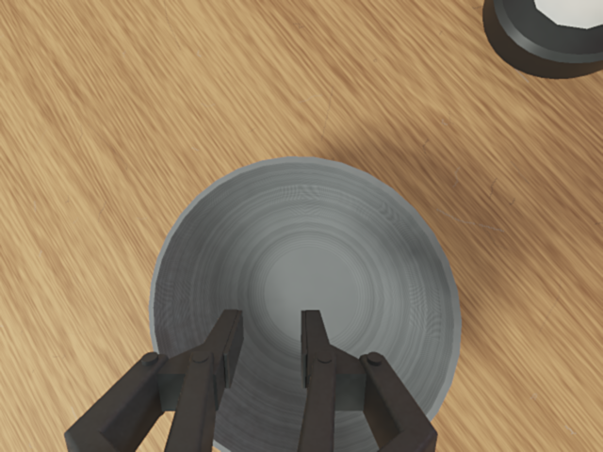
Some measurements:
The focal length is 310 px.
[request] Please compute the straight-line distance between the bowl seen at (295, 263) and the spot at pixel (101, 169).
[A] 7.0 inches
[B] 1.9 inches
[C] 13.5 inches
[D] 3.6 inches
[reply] [A] 7.0 inches
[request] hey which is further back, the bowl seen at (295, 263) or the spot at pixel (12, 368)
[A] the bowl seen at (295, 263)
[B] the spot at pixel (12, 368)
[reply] [B] the spot at pixel (12, 368)
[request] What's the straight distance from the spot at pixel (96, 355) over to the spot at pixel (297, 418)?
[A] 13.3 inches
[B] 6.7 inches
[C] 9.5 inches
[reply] [B] 6.7 inches
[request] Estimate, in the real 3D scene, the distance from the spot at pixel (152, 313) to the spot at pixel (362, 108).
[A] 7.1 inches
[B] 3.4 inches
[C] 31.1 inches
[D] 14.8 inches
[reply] [A] 7.1 inches
